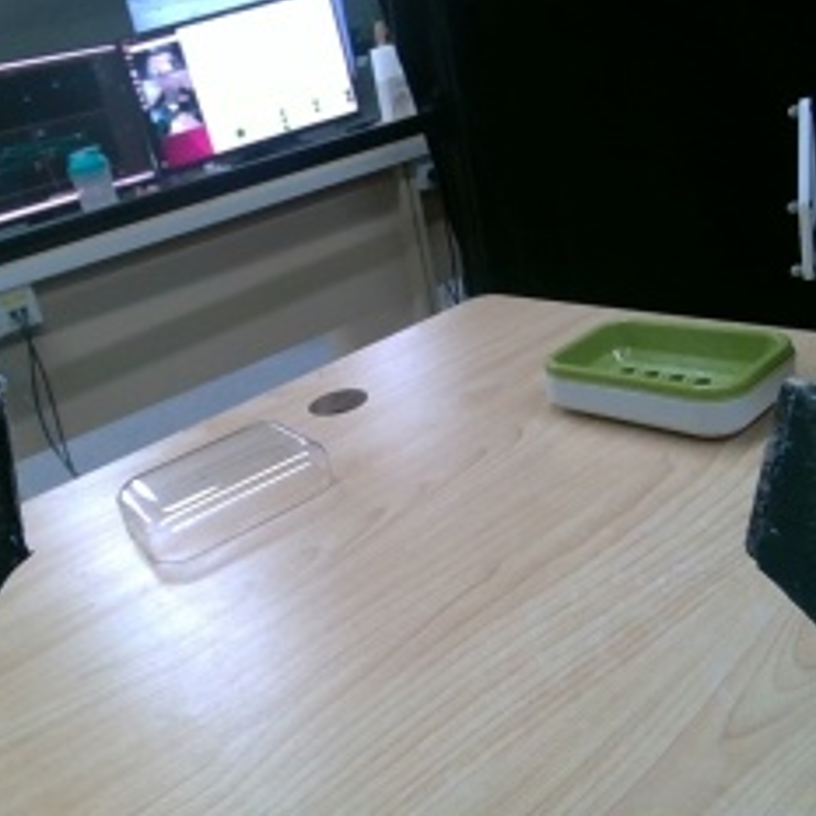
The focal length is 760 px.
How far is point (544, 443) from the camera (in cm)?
49.3
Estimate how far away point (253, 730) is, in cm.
32.3
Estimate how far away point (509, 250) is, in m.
1.200
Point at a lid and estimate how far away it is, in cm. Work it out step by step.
Location: (229, 488)
Edges: (137, 541), (316, 445)
Size in the image = √((316 - 137)² + (541 - 445)²) = 203 px
Real size ≈ 14.2 cm
Depth = focal length × real size / size in the image = 760 × 14.2 / 203 = 53.2 cm
